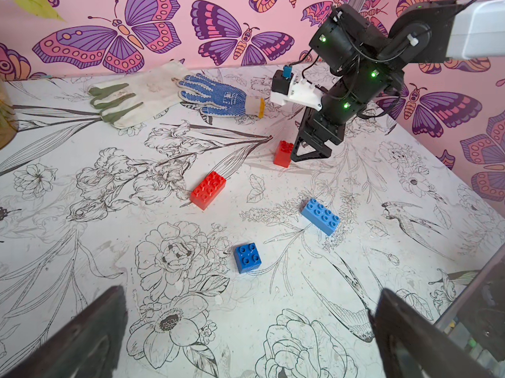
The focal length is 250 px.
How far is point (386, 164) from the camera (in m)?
0.64
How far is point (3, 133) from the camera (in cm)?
40.7
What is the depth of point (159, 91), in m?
0.58
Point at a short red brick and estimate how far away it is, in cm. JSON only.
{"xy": [283, 153], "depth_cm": 53.4}
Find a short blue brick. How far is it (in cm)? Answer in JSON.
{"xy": [248, 258], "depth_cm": 37.9}
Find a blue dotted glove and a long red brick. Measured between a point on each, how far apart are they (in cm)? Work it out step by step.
Blue dotted glove: at (215, 96), depth ≈ 63.3 cm
Long red brick: at (207, 190), depth ≈ 43.4 cm
Offset across the image ≈ 19.7 cm
Depth offset = 63.3 − 43.4 = 19.9 cm
Distance = √(offset across the image² + depth offset²) = √(19.7² + 19.9²) = 28.0 cm
